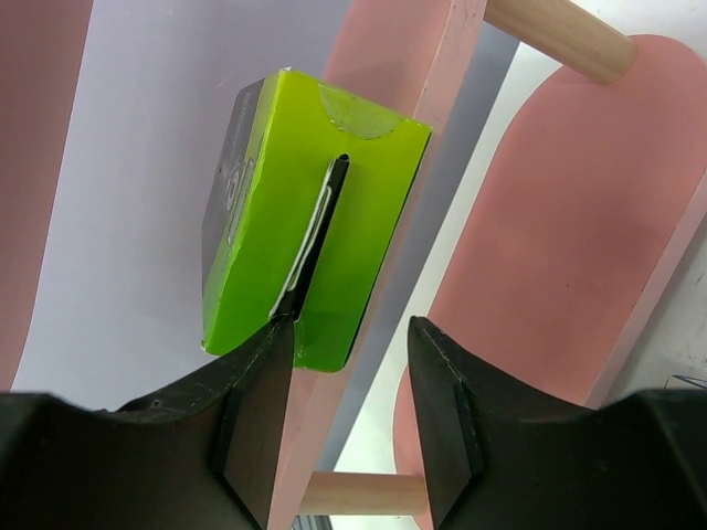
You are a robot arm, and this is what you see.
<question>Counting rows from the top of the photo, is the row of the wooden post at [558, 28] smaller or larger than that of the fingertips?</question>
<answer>Smaller</answer>
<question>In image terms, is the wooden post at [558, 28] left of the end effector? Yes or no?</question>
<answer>No</answer>
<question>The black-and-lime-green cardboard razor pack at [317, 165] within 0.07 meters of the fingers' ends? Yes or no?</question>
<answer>Yes</answer>
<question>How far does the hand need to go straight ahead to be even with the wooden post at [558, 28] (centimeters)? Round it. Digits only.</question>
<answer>19</answer>
